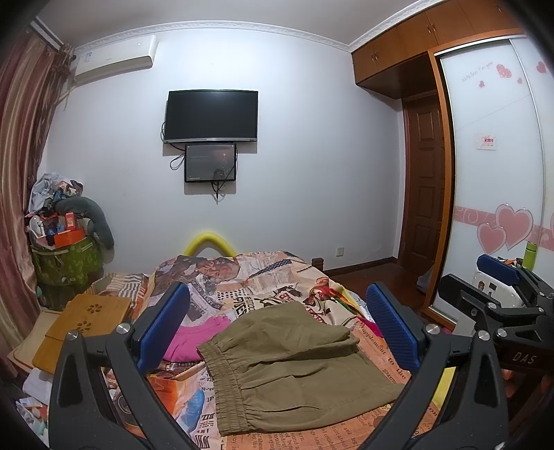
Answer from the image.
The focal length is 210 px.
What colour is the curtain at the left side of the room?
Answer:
Brownish pink
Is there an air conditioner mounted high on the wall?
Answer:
Yes, there is one near the ceiling on the left.
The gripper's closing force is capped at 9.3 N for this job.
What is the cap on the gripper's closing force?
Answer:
9.3 N
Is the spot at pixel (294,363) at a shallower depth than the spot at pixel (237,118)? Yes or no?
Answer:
yes
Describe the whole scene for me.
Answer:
This is a bedroom with pale walls and a bed under a patterned cover, with clothes lying on it. Two dark screens hang on the far wall and an air conditioner is mounted high on the left. A curtain and a pile of belongings are on the left, a wooden door and a wardrobe with heart designs are on the right, and black gripper parts with blue pads reach in from the bottom.
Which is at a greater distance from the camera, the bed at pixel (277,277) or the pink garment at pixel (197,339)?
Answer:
the bed
